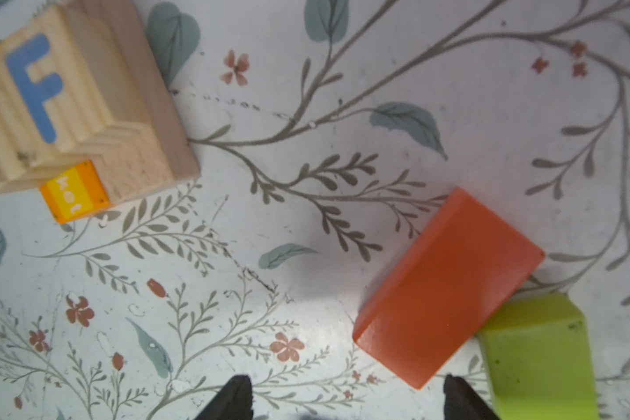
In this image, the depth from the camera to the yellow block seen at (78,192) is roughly 0.108m.
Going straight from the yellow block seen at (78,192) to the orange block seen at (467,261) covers 0.138m.
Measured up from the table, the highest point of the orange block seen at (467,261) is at 0.016m.
